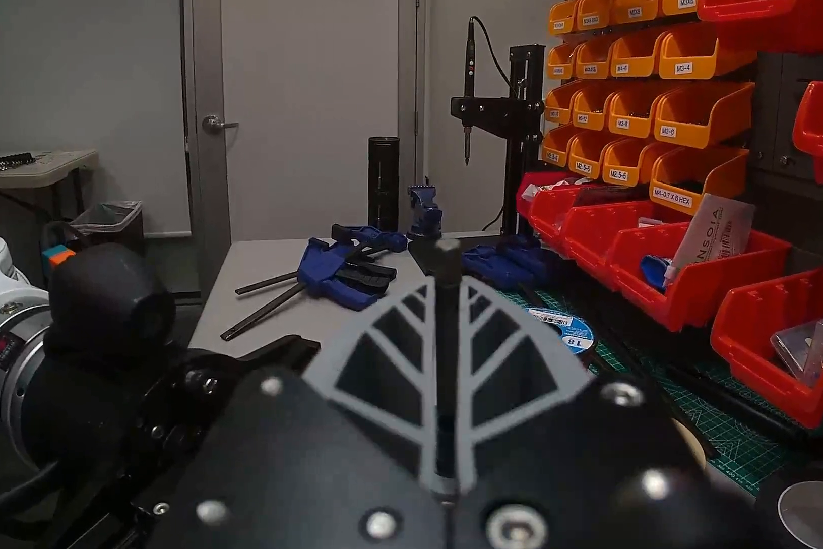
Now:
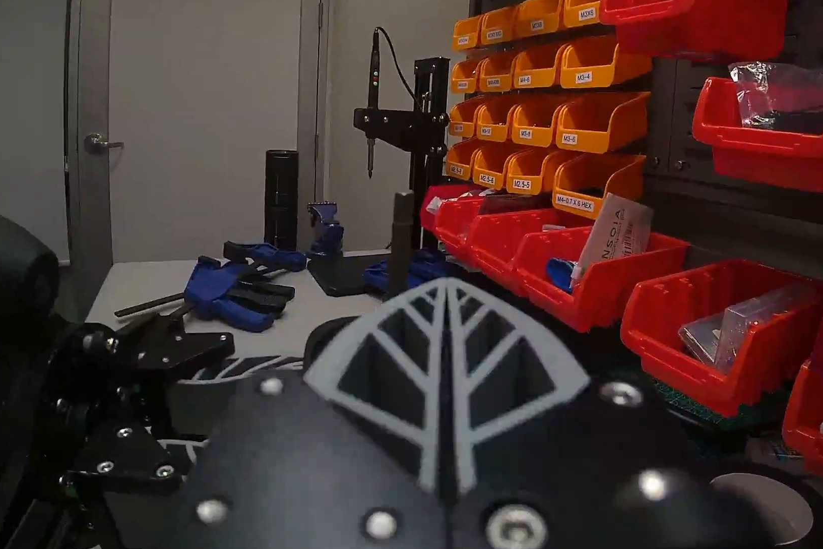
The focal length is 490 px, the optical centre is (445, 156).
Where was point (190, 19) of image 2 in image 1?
[295, 5]
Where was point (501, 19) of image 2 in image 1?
[598, 4]
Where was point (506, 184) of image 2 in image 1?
[602, 173]
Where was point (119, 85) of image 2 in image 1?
[232, 70]
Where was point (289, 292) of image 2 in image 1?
[391, 273]
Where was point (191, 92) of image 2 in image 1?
[298, 74]
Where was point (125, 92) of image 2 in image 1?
[238, 76]
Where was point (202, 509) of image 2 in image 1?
on the gripper
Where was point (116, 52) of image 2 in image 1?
[228, 39]
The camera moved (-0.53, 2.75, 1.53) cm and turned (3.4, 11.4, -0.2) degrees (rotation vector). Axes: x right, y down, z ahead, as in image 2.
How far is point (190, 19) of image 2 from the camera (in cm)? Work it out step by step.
Same point in image 1: (295, 5)
Lens distortion: too large to triangulate
Depth by eye ≈ 212.1 cm
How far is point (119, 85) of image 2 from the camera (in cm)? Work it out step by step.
Same point in image 1: (232, 70)
Lens distortion: too large to triangulate
Depth by eye ≈ 201.0 cm
